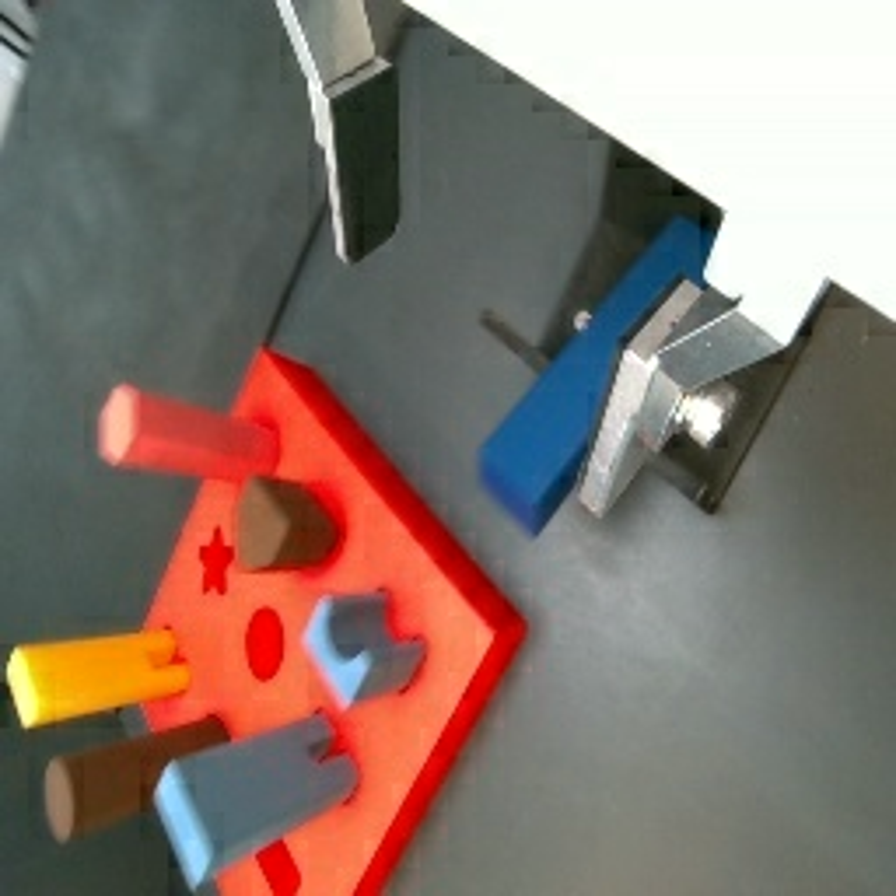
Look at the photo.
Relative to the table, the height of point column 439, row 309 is 0.0 inches.
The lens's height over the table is 12.3 inches.
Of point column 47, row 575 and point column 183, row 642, point column 183, row 642 is lower.
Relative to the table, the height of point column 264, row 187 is 1.6 inches.
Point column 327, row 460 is 2.0 inches above the table.
